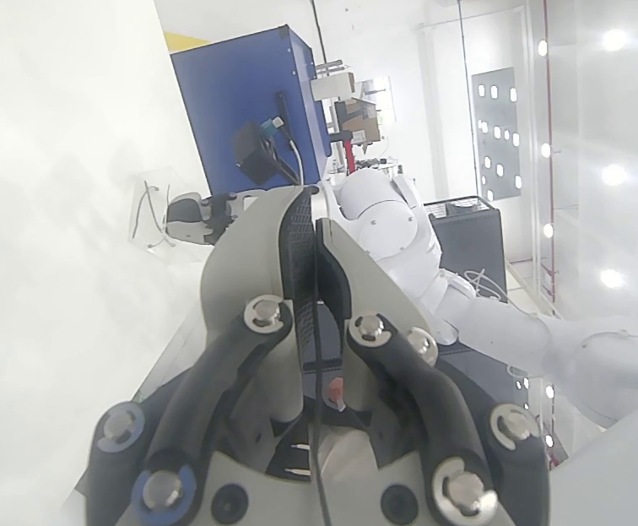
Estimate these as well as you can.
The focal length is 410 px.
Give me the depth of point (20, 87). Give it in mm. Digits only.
317
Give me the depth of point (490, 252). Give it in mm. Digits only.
2115
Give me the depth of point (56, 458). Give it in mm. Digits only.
318
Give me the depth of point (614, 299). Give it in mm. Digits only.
4911
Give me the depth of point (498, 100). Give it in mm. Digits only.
6205
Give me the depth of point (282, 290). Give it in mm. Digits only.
108
